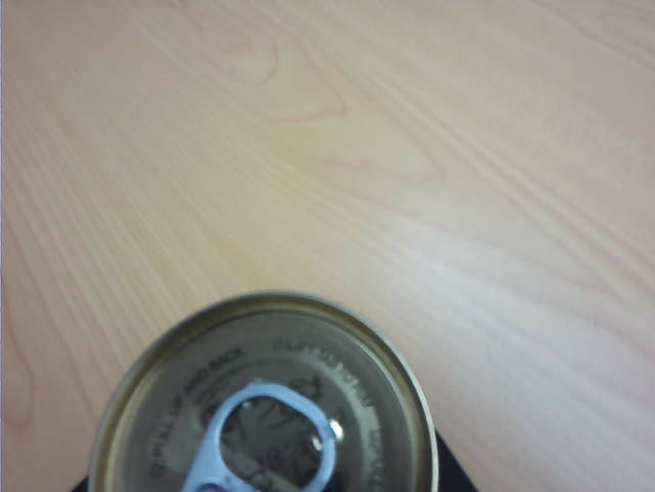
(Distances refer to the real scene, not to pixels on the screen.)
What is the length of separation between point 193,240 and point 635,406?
19.5cm

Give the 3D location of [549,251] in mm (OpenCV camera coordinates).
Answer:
(96, 3, 209)

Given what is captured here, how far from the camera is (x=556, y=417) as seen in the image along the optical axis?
168 mm

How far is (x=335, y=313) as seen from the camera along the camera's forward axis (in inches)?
3.56

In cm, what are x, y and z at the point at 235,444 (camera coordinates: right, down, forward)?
(-1.7, 3.4, 8.0)

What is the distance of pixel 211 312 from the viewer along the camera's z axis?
0.092 metres

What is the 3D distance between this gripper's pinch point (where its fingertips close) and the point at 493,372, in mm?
110

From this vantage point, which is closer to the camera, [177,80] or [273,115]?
[273,115]

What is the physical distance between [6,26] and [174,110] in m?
0.191

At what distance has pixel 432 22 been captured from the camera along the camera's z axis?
0.319 m

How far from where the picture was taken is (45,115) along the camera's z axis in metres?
0.287

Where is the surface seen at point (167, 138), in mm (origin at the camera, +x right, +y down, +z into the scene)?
(-95, -60, 267)

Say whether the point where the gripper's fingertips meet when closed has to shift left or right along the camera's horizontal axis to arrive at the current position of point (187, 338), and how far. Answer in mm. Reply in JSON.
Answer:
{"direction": "left", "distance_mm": 19}

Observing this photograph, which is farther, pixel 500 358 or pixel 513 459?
pixel 500 358

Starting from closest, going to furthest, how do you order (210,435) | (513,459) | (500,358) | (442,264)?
(210,435)
(513,459)
(500,358)
(442,264)

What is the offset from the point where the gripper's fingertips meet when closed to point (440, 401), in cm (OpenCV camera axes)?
(4.9, 2.1, 7.8)

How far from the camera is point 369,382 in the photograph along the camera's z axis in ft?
0.274

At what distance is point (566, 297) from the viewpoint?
0.195 meters

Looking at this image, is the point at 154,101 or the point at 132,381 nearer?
the point at 132,381

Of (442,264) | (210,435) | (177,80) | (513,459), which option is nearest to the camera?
(210,435)

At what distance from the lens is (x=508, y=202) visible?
226 mm

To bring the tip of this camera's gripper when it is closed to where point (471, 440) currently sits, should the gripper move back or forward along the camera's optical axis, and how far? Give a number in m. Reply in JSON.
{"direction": "forward", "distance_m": 0.070}

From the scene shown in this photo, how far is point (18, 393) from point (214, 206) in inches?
4.48

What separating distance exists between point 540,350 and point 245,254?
5.22 inches

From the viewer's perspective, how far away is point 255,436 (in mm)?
80

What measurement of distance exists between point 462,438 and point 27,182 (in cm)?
25.1

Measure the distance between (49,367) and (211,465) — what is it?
0.491 ft
